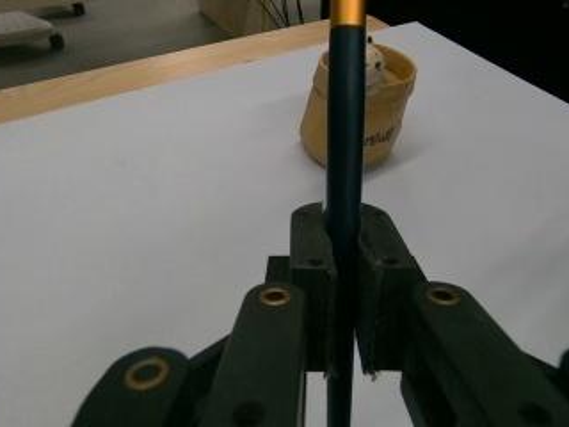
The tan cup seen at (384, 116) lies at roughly 284 mm from the camera.
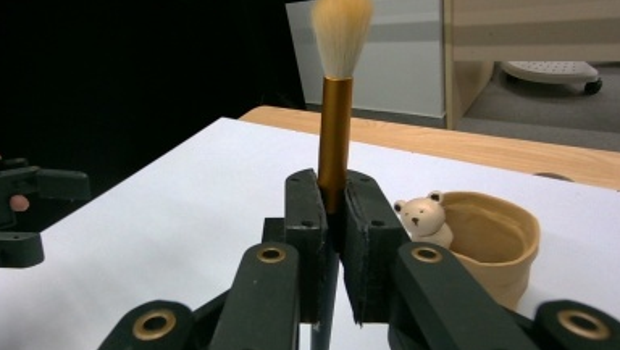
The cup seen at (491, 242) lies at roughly 266 mm from the camera.
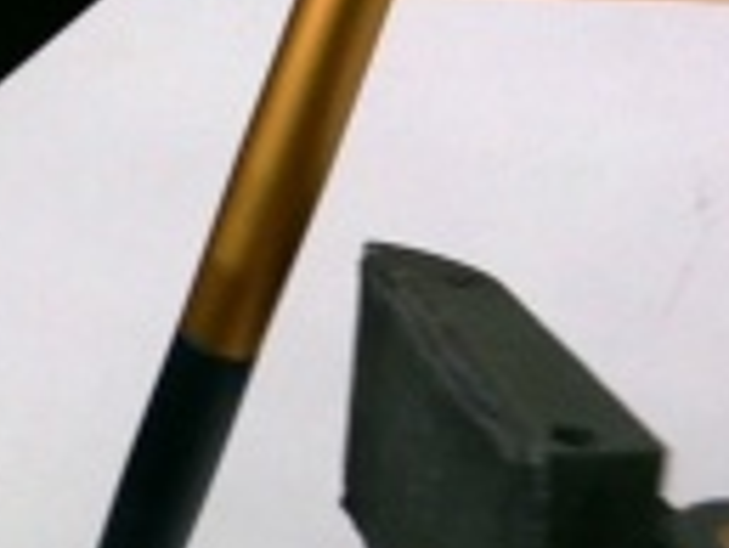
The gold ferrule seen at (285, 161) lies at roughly 96 mm from the camera.
